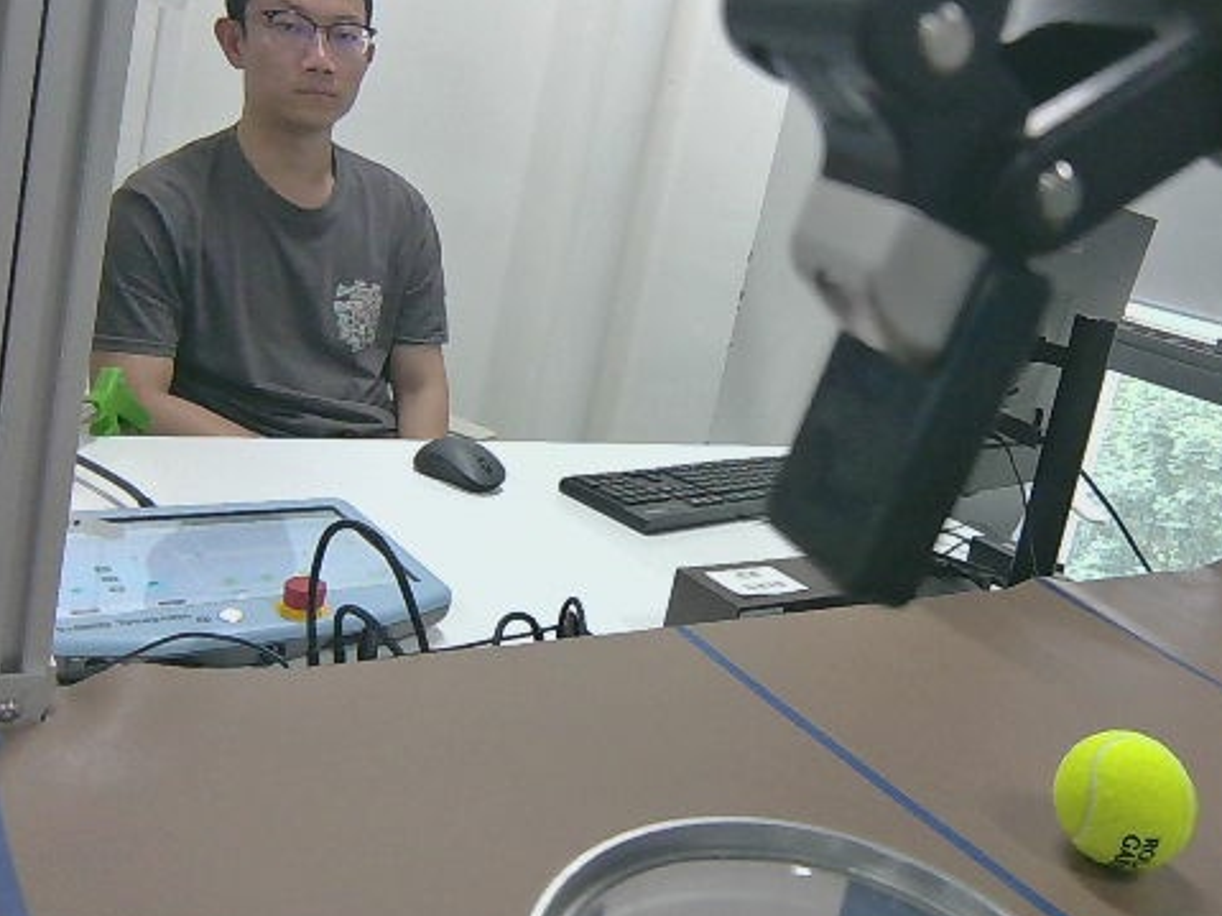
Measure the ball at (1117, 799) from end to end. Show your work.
True span ≈ 6.7 cm
Endpoints: (1054, 799), (1195, 799)
Span in pixels = 1195 - 1054 = 141 px
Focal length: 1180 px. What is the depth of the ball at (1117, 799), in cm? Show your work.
Distance from the camera = focal length × true span / span in pixels = 1180 × 6.7 / 141 = 56.1 cm
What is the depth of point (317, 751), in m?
0.541
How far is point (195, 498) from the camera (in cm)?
106.6
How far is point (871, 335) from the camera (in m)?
0.135
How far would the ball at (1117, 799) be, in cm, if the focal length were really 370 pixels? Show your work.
Distance from the camera = focal length × true span / span in pixels = 370 × 6.7 / 141 = 17.6 cm
